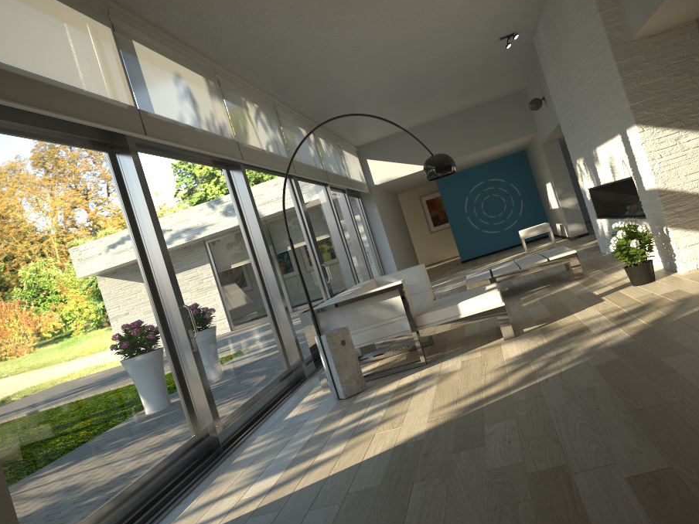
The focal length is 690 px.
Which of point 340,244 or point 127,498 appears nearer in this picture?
point 127,498

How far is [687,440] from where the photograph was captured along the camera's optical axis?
2.33 m

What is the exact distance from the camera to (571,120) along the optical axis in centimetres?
837

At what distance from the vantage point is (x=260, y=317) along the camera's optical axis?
5982mm

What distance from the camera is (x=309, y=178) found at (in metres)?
8.76

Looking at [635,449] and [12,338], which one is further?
[12,338]

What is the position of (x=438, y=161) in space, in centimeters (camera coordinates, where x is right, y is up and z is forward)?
(74, 83, 567)

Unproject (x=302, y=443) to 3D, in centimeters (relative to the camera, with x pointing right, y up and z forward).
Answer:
(-27, -105, 400)

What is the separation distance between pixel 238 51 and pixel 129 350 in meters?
3.31

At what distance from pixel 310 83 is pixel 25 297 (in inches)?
211

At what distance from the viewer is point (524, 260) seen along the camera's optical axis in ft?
26.1

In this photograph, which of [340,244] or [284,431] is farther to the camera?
[340,244]

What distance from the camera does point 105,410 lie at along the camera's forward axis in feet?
11.9

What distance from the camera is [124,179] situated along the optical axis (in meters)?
4.47

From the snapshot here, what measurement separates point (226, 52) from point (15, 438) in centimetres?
416

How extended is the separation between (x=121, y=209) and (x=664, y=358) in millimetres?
3279

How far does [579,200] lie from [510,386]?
14666 mm

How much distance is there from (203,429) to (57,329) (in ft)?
4.51

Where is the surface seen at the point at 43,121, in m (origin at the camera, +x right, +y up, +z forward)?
(-1.67, 0.77, 3.76)

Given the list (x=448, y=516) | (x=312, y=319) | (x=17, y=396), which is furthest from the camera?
(x=312, y=319)

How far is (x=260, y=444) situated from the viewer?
4331mm

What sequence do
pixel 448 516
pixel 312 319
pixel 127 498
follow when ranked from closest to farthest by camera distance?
pixel 448 516 < pixel 127 498 < pixel 312 319

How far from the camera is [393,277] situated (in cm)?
726
